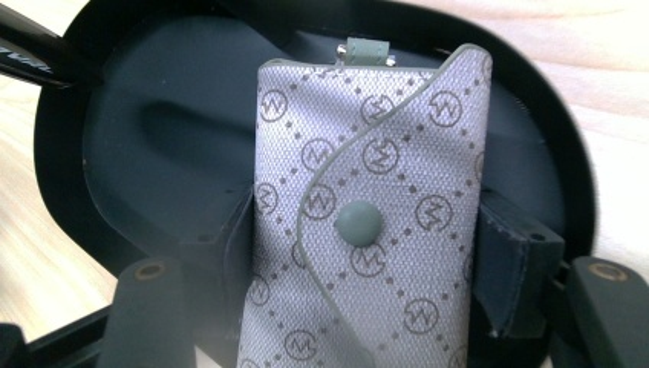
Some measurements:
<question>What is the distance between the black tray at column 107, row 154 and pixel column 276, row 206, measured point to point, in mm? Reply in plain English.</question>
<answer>Best guess: 193 millimetres.</answer>
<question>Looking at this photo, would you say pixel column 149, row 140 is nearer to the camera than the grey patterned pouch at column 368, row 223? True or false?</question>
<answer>false</answer>
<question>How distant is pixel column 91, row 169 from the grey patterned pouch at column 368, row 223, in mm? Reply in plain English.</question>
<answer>Looks like 228 millimetres.</answer>
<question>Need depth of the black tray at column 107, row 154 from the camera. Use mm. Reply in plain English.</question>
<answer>221 millimetres from the camera.</answer>
